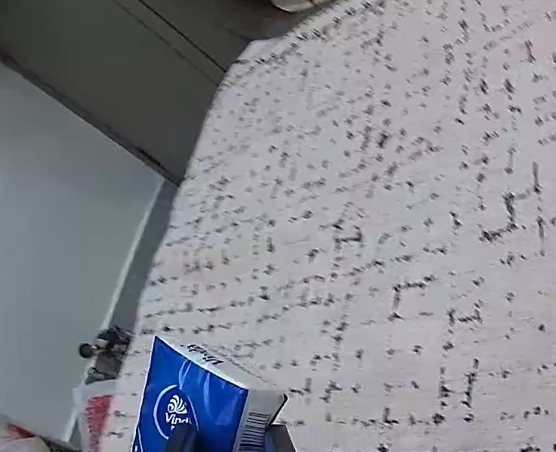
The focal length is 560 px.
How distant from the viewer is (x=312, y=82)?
58.9 centimetres

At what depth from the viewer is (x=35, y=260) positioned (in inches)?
56.88

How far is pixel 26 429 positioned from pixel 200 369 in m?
1.404

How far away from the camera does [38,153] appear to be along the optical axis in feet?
5.039

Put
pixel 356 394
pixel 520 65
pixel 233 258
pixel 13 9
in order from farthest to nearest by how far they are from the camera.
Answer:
pixel 13 9
pixel 233 258
pixel 520 65
pixel 356 394

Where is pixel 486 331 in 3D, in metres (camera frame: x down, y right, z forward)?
(0.054, 0.112, 0.285)

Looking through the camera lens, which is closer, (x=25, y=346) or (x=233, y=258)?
(x=233, y=258)

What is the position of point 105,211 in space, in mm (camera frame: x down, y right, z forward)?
(-52, -520, 1656)

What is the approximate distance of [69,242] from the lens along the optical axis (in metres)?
1.539

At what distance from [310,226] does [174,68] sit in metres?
1.143

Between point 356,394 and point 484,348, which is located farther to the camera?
point 356,394

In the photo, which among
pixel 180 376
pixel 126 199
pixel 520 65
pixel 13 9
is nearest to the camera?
pixel 180 376

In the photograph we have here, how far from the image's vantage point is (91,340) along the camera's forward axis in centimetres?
150.4

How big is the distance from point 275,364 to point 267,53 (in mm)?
447

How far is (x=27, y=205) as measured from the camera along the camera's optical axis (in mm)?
1470

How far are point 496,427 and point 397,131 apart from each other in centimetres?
25.7

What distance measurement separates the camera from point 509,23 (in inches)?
16.09

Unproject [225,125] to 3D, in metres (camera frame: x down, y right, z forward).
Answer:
(-0.123, -0.062, 0.680)

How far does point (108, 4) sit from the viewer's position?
1312mm

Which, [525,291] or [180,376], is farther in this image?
[525,291]

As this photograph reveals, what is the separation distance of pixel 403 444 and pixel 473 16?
358 millimetres

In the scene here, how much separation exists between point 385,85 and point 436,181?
14.7 centimetres

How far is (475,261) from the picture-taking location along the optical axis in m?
0.316
